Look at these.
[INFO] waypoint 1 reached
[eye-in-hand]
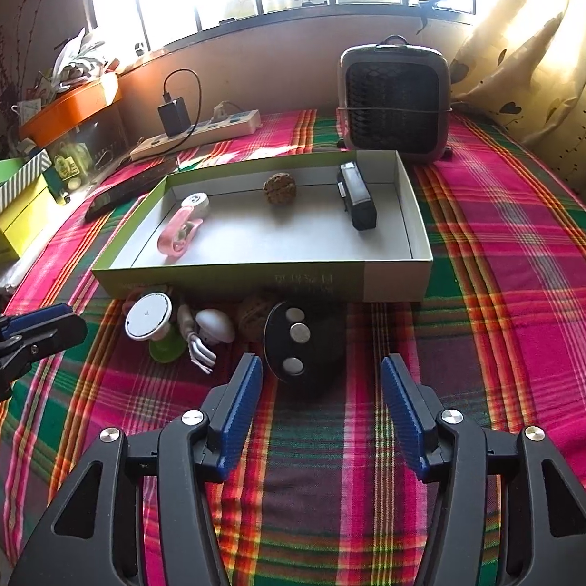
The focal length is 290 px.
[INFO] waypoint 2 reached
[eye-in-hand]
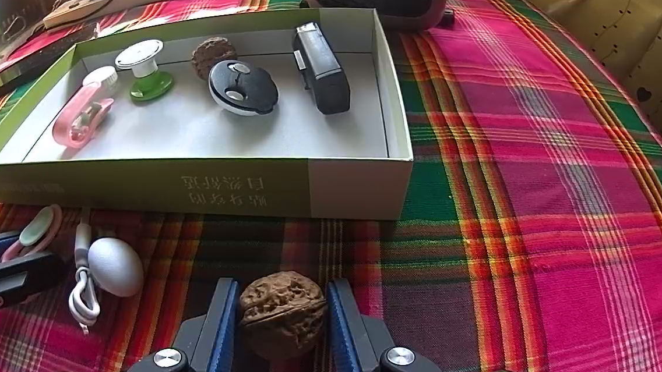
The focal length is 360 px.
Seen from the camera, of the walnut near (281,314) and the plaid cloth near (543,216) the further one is the plaid cloth.
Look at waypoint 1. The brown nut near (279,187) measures 28 millimeters across.
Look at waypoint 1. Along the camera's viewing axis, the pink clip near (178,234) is 218 millimeters out.
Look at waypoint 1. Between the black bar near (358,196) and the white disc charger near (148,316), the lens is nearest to the white disc charger.
